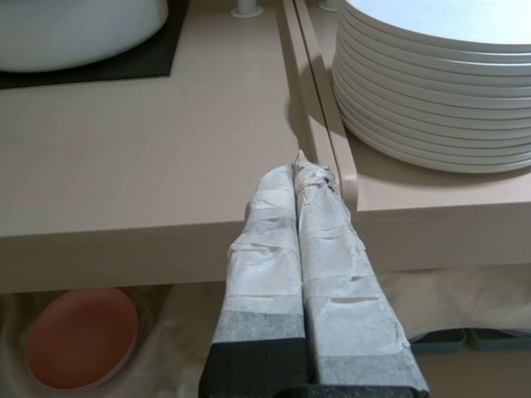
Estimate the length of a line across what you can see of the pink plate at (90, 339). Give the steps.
True size ~ 18.6 cm
Endpoints: (27, 344), (136, 336)
Size in pixels = sqrt((136 - 27)**2 + (344 - 336)**2) = 109 px
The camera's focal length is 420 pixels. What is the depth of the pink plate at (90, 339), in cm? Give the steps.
Distance from the camera = focal length * true size / size in pixels = 420 * 18.6 / 109 = 71.7 cm
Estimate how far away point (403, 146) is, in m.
0.363
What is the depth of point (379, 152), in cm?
39.2
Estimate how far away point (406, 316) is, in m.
0.638
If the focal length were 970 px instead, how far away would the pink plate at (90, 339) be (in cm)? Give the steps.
Distance from the camera = focal length * true size / size in pixels = 970 * 18.6 / 109 = 165.5 cm
